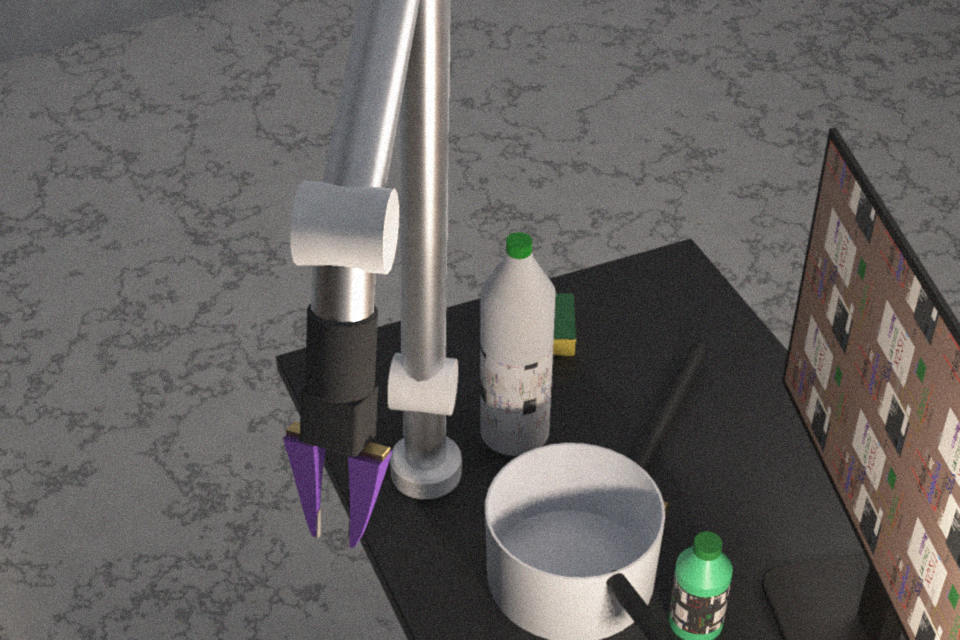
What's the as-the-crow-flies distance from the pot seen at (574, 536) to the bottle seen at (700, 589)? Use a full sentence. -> As the crow flies, the pot seen at (574, 536) to the bottle seen at (700, 589) is 0.21 metres.
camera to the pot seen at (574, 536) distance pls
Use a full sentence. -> The range from the camera to the pot seen at (574, 536) is 1.80 metres.
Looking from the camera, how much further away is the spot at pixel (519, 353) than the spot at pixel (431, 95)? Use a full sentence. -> Taking the spot at pixel (431, 95) as the reference, the spot at pixel (519, 353) is farther away by 0.24 metres.
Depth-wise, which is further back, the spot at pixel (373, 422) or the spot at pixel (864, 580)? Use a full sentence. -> Ranking the spot at pixel (373, 422) and the spot at pixel (864, 580) by depth, the farther comes out as the spot at pixel (864, 580).
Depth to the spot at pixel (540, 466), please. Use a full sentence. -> From the lens, the spot at pixel (540, 466) is about 1.77 metres away.
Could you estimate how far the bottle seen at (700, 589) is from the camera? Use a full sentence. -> The bottle seen at (700, 589) has a depth from the camera of 1.63 metres.
